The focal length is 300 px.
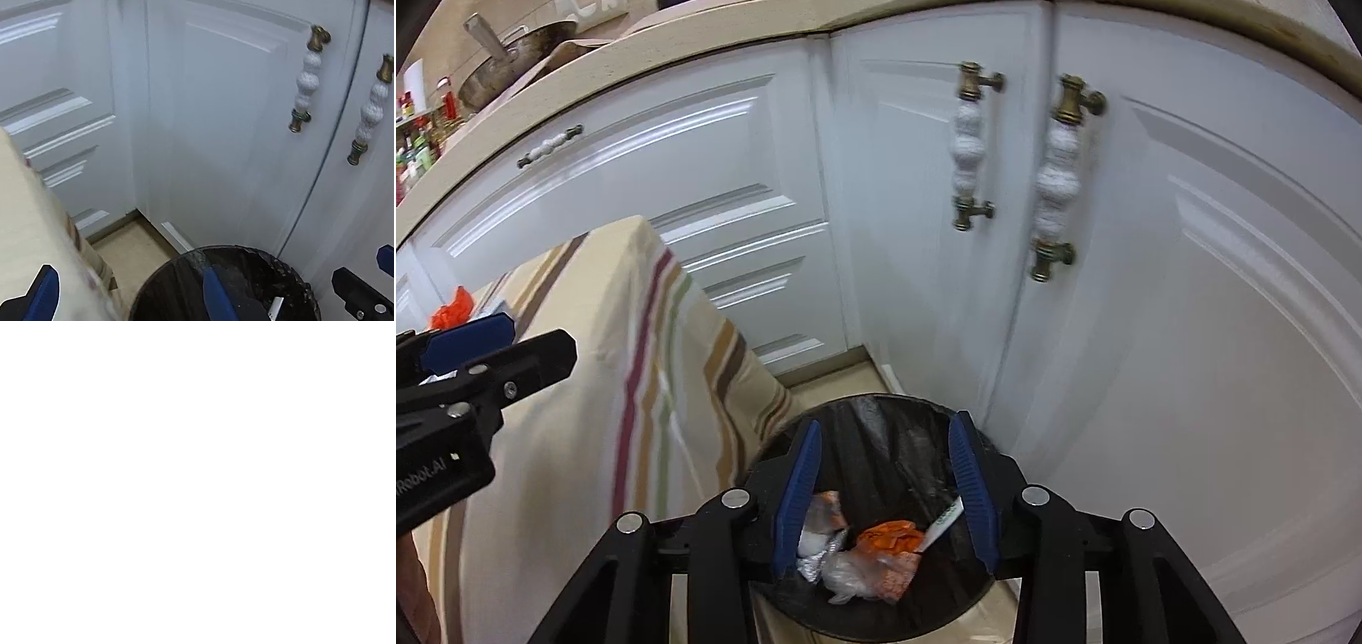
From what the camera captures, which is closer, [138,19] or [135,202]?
[138,19]

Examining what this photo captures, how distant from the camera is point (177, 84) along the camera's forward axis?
488 mm

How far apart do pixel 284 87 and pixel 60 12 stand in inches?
13.98

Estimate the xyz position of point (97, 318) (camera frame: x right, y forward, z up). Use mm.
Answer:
(-52, 145, -87)

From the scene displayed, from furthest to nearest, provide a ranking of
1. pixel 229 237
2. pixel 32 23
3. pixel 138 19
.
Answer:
pixel 229 237 → pixel 138 19 → pixel 32 23

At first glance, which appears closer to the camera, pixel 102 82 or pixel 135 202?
pixel 102 82

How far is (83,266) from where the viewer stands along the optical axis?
7.47 inches

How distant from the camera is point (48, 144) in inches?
20.66

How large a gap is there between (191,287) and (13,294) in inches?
12.96

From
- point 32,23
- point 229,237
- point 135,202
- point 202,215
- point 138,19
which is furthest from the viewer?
point 135,202

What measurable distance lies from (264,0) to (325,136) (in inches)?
6.45

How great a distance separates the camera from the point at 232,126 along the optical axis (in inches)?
17.12

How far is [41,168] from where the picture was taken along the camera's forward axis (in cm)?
53.6

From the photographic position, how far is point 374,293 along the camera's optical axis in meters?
0.136

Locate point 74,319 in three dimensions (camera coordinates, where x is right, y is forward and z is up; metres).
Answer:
(-0.063, 0.136, -0.085)

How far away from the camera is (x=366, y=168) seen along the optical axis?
0.990 ft

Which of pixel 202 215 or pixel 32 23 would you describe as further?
pixel 202 215

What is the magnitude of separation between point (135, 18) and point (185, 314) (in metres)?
0.495

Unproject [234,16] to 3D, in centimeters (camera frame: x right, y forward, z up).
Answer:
(5.3, 34.8, 17.8)

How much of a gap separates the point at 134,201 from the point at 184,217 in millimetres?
210

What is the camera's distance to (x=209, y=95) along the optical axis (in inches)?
17.48

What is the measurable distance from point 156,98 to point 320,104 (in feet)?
1.043

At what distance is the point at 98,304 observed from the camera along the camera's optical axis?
15.8 centimetres
